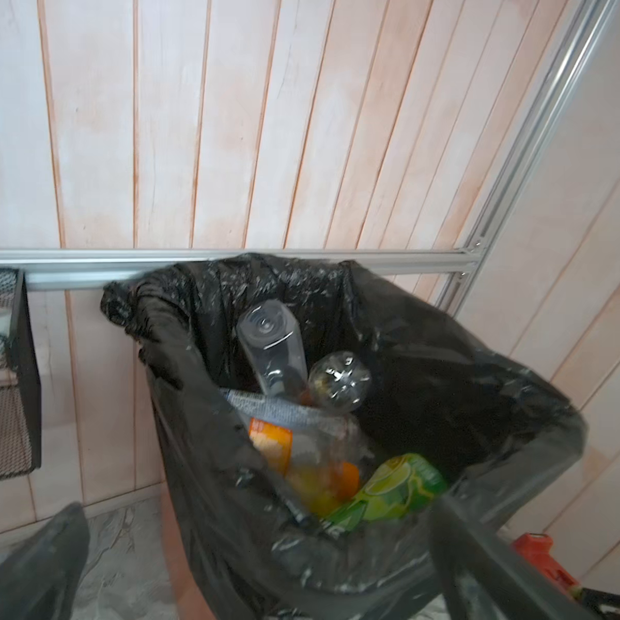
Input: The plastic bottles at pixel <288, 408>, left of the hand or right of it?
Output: right
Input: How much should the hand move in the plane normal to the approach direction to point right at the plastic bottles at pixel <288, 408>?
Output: right: 0.036 m, down: 0.162 m
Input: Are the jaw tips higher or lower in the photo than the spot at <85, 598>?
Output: higher
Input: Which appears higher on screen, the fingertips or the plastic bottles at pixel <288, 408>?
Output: the plastic bottles at pixel <288, 408>
